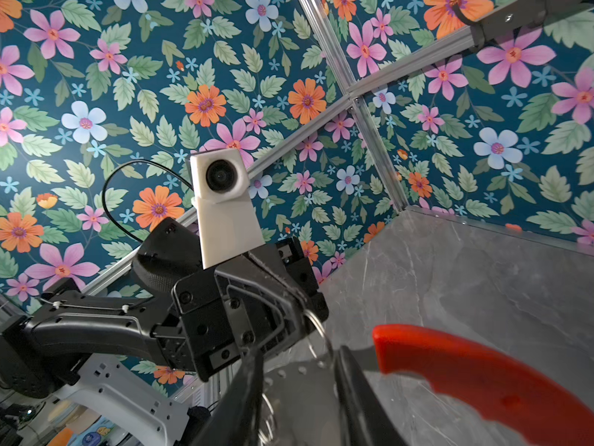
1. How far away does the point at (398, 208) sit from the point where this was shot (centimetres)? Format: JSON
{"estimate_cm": 88.0}
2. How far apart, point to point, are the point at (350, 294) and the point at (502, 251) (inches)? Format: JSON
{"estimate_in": 13.6}
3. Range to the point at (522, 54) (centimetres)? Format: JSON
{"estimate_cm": 37.5}
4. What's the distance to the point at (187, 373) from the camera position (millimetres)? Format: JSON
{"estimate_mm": 780}
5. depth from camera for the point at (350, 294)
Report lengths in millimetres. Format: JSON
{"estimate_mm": 676}
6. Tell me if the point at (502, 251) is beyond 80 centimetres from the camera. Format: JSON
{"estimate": false}
